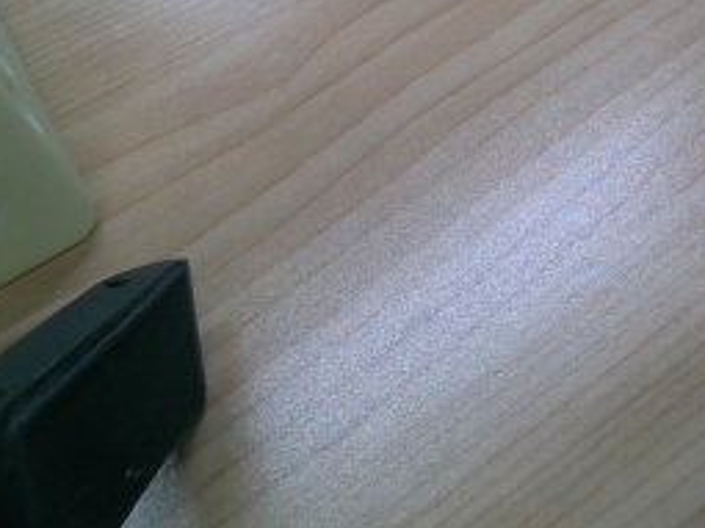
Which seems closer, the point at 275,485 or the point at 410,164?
the point at 275,485

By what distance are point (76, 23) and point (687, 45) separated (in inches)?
5.34

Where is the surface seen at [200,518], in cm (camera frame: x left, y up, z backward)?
(2.2, -3.7, -9.3)

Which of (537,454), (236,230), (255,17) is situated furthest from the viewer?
(255,17)

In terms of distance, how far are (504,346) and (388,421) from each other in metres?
0.022

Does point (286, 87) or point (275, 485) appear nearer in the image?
point (275, 485)

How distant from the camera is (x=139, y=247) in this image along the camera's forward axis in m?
0.114

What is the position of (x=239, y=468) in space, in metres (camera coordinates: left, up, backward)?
(0.017, -0.031, -0.096)

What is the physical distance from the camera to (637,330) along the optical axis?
0.096 metres

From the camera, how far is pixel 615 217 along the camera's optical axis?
0.105 metres

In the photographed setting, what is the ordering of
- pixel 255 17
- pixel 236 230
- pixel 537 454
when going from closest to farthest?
1. pixel 537 454
2. pixel 236 230
3. pixel 255 17

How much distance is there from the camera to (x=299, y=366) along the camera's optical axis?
3.98 inches

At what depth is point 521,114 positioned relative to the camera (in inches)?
4.61

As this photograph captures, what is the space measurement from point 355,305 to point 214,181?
0.038 m

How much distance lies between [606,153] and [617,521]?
6.6 cm

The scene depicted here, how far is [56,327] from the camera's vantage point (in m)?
0.070

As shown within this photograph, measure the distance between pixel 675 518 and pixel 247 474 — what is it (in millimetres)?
64

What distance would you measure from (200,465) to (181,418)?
0.015m

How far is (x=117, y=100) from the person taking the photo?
0.426ft

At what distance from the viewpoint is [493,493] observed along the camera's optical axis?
0.291 feet

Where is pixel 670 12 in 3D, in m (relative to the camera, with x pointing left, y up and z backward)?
(-0.071, 0.057, -0.124)

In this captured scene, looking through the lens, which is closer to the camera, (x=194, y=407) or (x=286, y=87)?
(x=194, y=407)

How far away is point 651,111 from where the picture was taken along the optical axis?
0.113 meters
